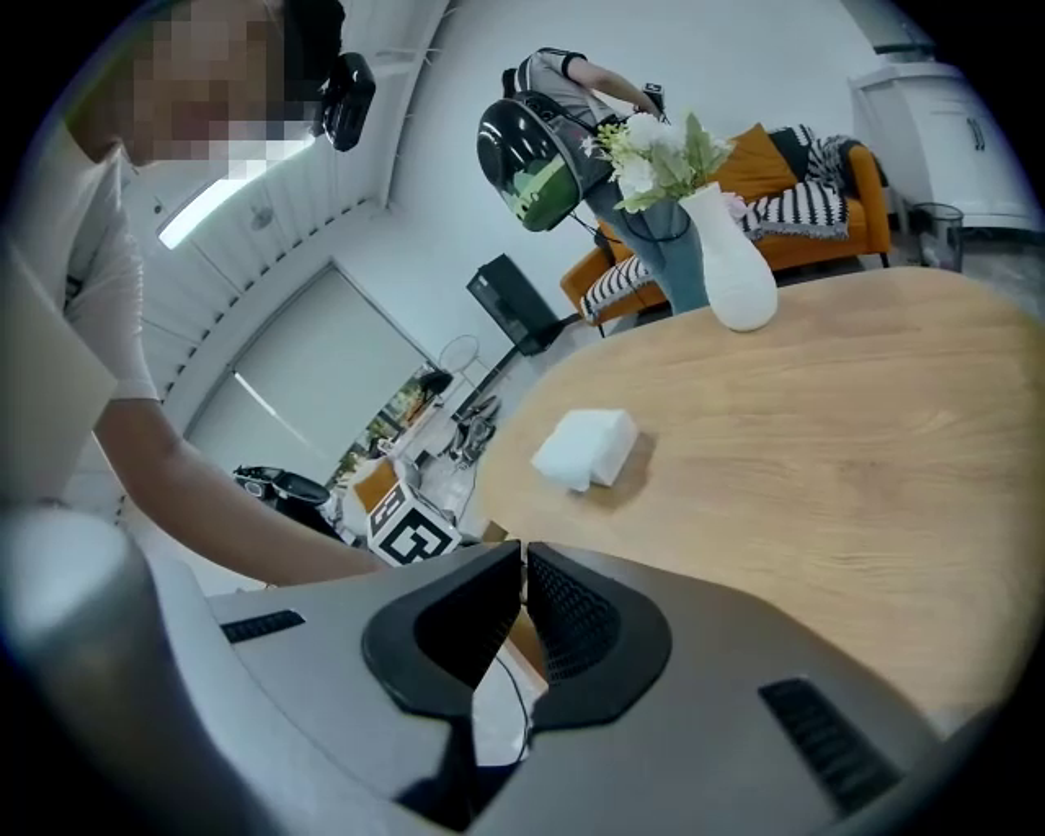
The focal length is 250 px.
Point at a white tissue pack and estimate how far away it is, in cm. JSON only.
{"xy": [585, 446], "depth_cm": 27.5}
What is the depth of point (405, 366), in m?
2.764
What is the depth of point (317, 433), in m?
2.293
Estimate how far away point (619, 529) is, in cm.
23.9
